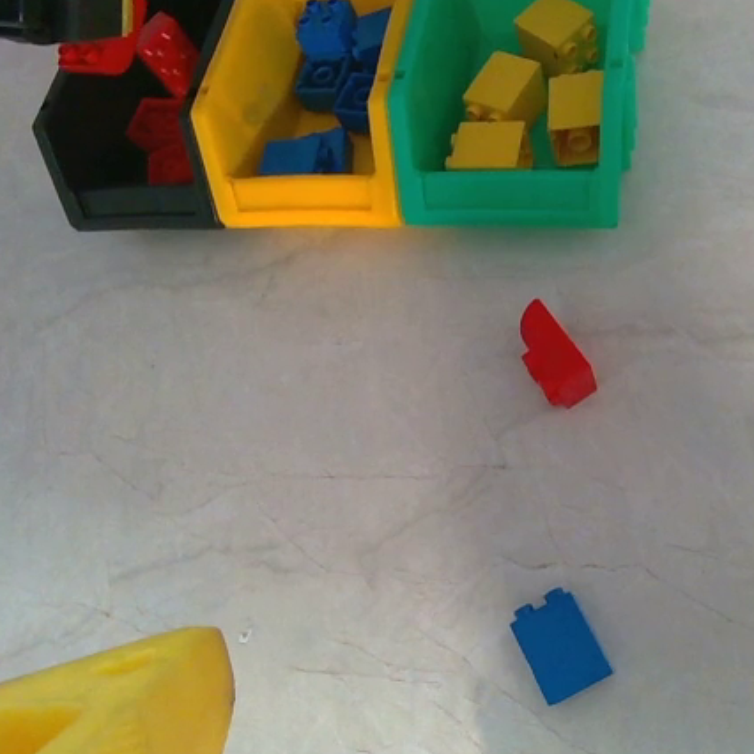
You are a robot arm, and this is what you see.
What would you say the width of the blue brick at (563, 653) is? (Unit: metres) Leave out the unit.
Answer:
0.031
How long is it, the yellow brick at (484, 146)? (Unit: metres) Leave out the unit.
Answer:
0.044
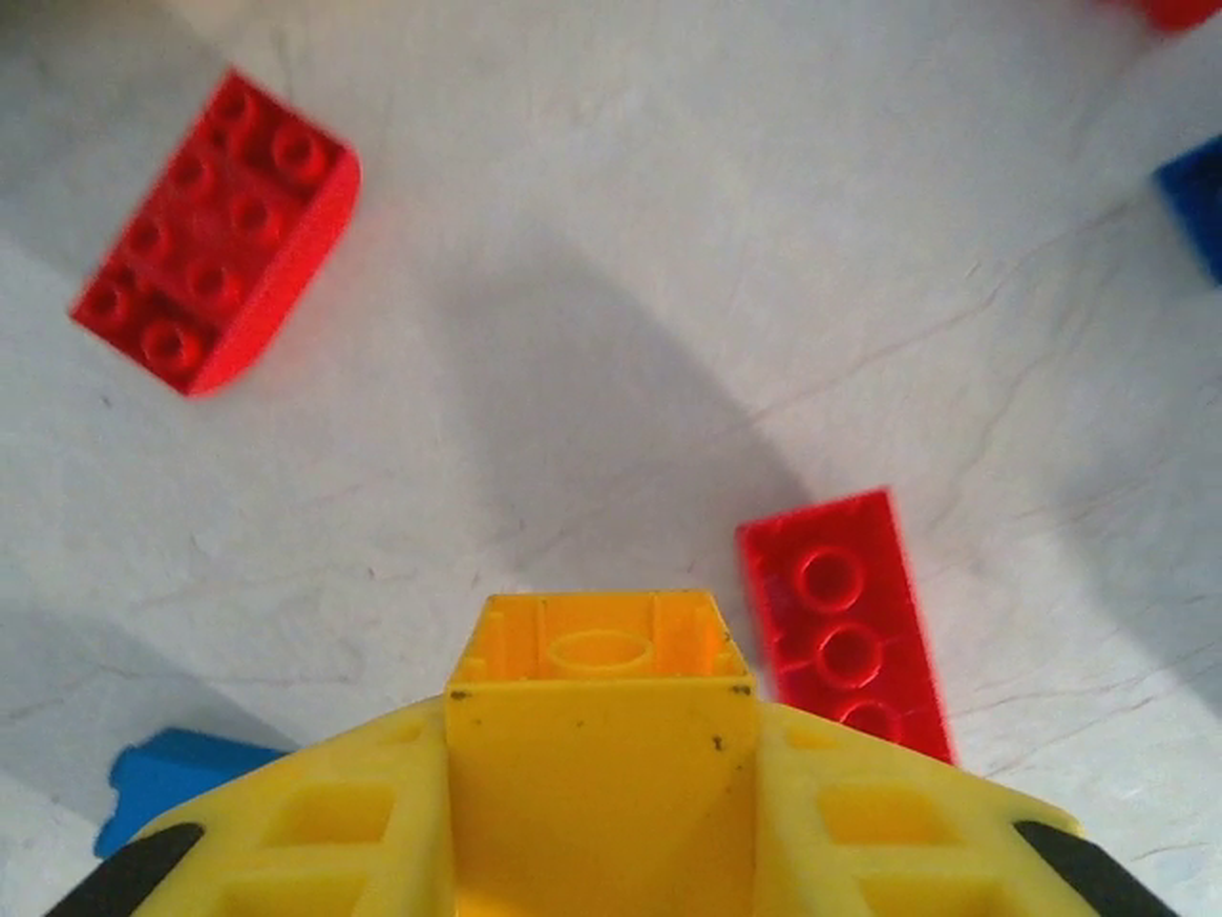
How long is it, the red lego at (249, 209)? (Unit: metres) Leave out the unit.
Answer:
0.060
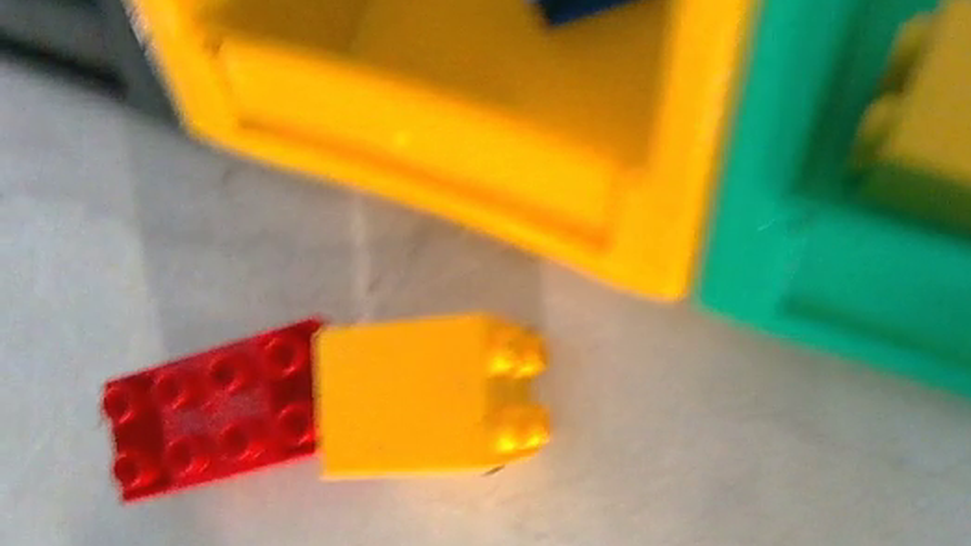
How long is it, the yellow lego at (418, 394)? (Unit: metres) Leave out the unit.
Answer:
0.048
